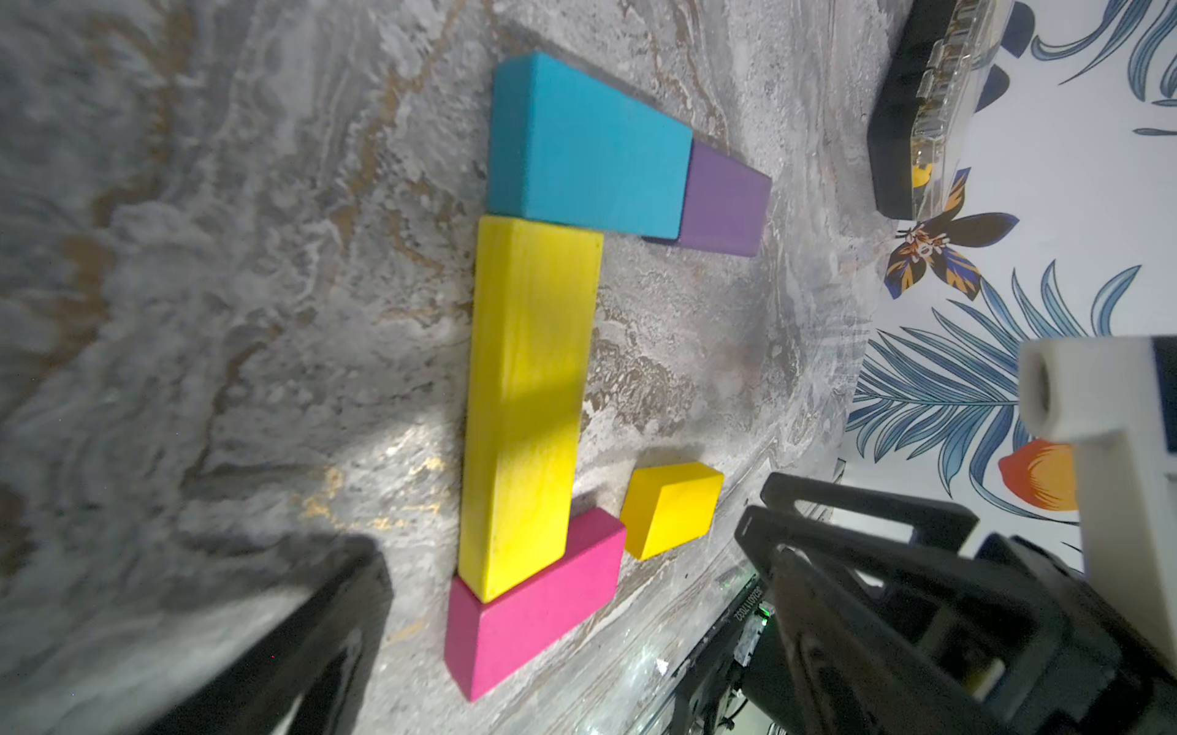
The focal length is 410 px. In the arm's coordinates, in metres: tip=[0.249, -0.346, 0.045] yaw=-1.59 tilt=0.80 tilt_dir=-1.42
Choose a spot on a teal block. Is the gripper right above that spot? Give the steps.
Teal block: pixel (590, 157)
Going straight down, the gripper lands at: (525, 533)
Gap right in the picture ≈ 0.023 m
Gap up in the picture ≈ 0.086 m
Picture right, in the arm's axes = (cos(yaw), sin(yaw)) = (cos(-1.59), sin(-1.59)) = (-0.019, -1.000)
Picture up, in the arm's axes = (-sin(yaw), cos(yaw)) = (1.000, -0.019)
Move = gap right * picture right + gap up * picture up = 0.023 * (-0.019, -1.000) + 0.086 * (1.000, -0.019) = (0.086, -0.025) m
Goal = tip + move = (0.249, -0.346) + (0.086, -0.025) = (0.335, -0.371) m
Distance to move = sqrt(0.086^2 + (-0.025)^2) = 0.090 m
Lined up (within 0.02 m)? 0.090 >= 0.02, so no
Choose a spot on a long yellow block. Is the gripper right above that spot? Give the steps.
Long yellow block: pixel (537, 266)
Going straight down, the gripper lands at: (525, 533)
Gap right in the picture ≈ 0.007 m
Gap up in the picture ≈ 0.065 m
Picture right, in the arm's axes = (cos(yaw), sin(yaw)) = (cos(-1.59), sin(-1.59)) = (-0.019, -1.000)
Picture up, in the arm's axes = (-sin(yaw), cos(yaw)) = (1.000, -0.019)
Move = gap right * picture right + gap up * picture up = 0.007 * (-0.019, -1.000) + 0.065 * (1.000, -0.019) = (0.065, -0.008) m
Goal = tip + move = (0.249, -0.346) + (0.065, -0.008) = (0.314, -0.354) m
Distance to move = sqrt(0.065^2 + (-0.008)^2) = 0.065 m
Lined up (within 0.02 m)? 0.065 >= 0.02, so no
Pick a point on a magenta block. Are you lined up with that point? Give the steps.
Magenta block: pixel (500, 631)
Going straight down, the gripper lands at: (525, 533)
Gap right in the picture ≈ -0.010 m
Gap up in the picture ≈ -0.024 m
Picture right, in the arm's axes = (cos(yaw), sin(yaw)) = (cos(-1.59), sin(-1.59)) = (-0.019, -1.000)
Picture up, in the arm's axes = (-sin(yaw), cos(yaw)) = (1.000, -0.019)
Move = gap right * picture right + gap up * picture up = -0.010 * (-0.019, -1.000) + (-0.024) * (1.000, -0.019) = (-0.024, 0.010) m
Goal = tip + move = (0.249, -0.346) + (-0.024, 0.010) = (0.225, -0.336) m
Distance to move = sqrt((-0.024)^2 + 0.010^2) = 0.026 m
Lined up (within 0.02 m)? 0.026 >= 0.02, so no
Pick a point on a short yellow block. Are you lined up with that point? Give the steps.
Short yellow block: pixel (672, 496)
Going straight down, the gripper lands at: (525, 533)
Gap right in the picture ≈ 0.071 m
Gap up in the picture ≈ -0.028 m (measured in the arm's xy plane; from this camera angle, the point appears above the landing spot)
Picture right, in the arm's axes = (cos(yaw), sin(yaw)) = (cos(-1.59), sin(-1.59)) = (-0.019, -1.000)
Picture up, in the arm's axes = (-sin(yaw), cos(yaw)) = (1.000, -0.019)
Move = gap right * picture right + gap up * picture up = 0.071 * (-0.019, -1.000) + (-0.028) * (1.000, -0.019) = (-0.029, -0.070) m
Goal = tip + move = (0.249, -0.346) + (-0.029, -0.070) = (0.220, -0.416) m
Distance to move = sqrt((-0.029)^2 + (-0.070)^2) = 0.076 m
Lined up (within 0.02 m)? 0.076 >= 0.02, so no
